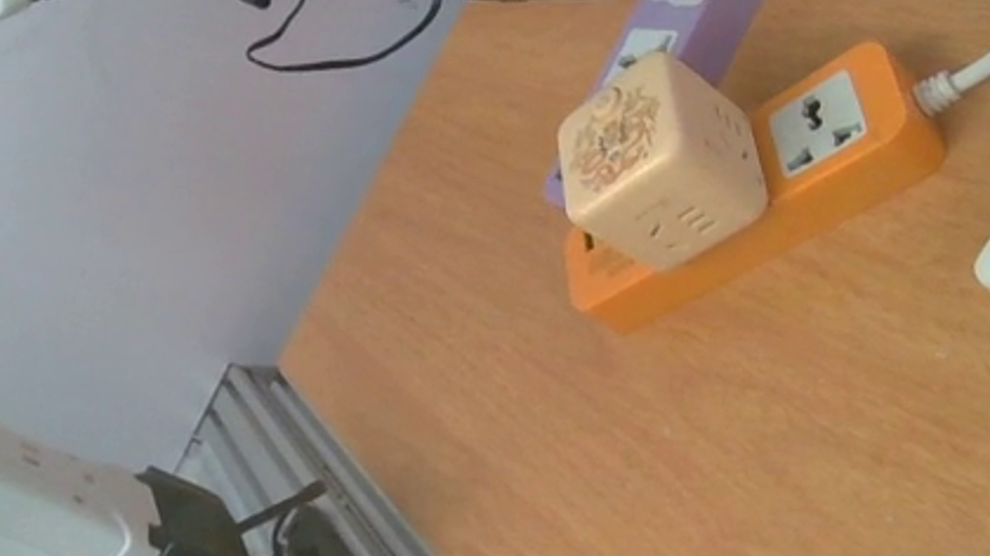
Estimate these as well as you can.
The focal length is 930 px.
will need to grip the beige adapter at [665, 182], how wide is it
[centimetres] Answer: About 7.3 centimetres
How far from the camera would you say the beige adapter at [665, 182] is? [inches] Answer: About 13.3 inches
